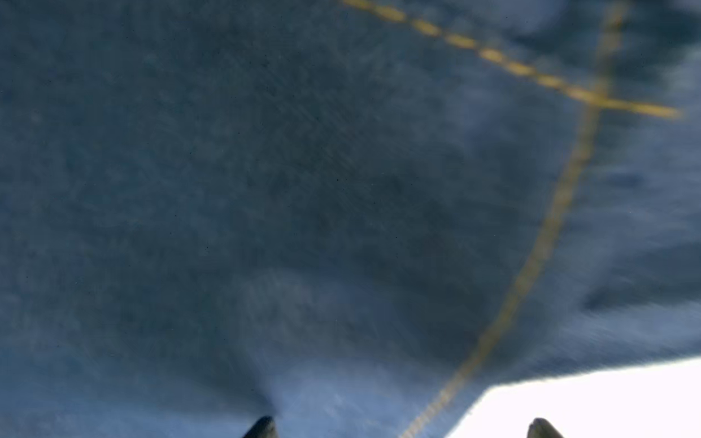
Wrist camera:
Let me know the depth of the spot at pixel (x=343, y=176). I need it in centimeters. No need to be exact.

8 centimeters

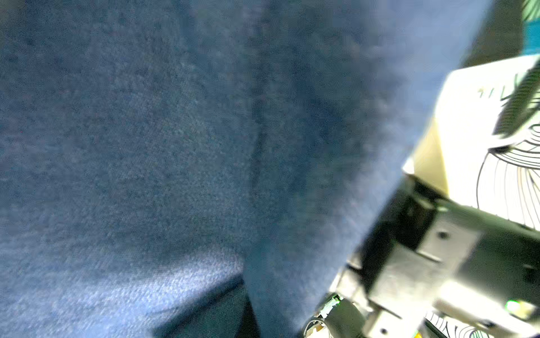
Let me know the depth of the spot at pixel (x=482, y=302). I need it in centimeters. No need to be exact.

8 centimeters

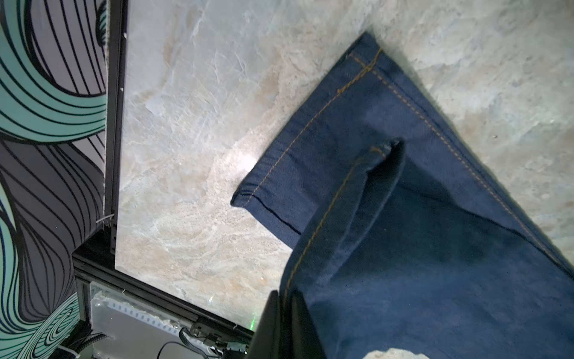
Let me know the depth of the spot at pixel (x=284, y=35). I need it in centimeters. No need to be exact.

13 centimeters

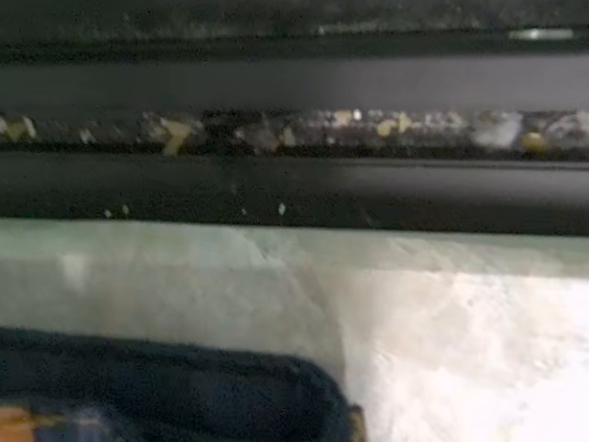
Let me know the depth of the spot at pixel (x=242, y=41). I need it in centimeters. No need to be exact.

12 centimeters

